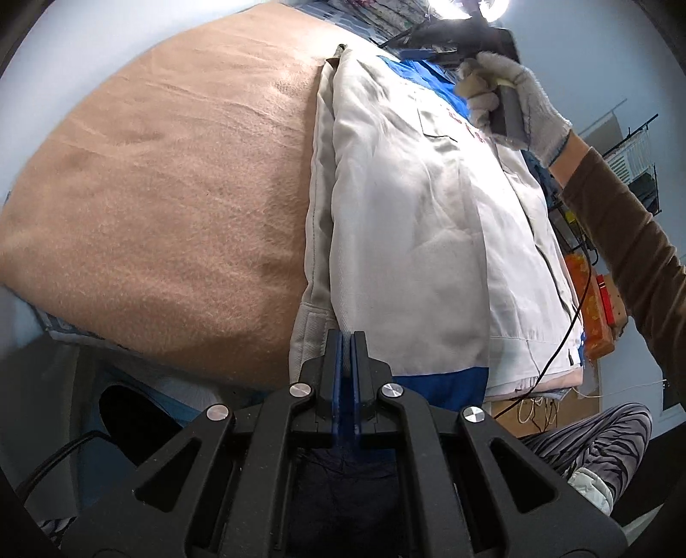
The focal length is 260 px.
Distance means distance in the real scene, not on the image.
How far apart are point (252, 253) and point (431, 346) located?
133mm

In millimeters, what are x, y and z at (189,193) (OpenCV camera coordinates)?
(-95, -48, 139)

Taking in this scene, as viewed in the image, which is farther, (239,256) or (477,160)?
(477,160)

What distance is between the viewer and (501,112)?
19.0 cm

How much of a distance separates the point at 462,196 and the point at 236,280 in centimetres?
23.1

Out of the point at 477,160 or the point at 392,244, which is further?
the point at 477,160

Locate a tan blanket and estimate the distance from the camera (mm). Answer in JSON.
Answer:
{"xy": [163, 180], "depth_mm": 131}

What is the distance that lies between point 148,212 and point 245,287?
0.249 ft

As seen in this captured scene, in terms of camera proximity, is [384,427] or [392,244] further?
[392,244]

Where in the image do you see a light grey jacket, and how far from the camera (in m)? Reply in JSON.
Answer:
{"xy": [412, 223], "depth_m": 0.208}

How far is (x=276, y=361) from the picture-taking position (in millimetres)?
133

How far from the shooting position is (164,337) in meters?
0.105

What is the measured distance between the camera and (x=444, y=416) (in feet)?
0.215

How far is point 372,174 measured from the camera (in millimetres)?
202

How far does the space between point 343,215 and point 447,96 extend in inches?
22.26

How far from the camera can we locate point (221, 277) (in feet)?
0.437

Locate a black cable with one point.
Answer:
[574, 320]

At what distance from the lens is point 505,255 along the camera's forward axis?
12.61 inches

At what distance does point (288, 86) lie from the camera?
231 mm

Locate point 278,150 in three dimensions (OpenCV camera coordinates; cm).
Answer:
(-5.1, -9.4, 18.7)
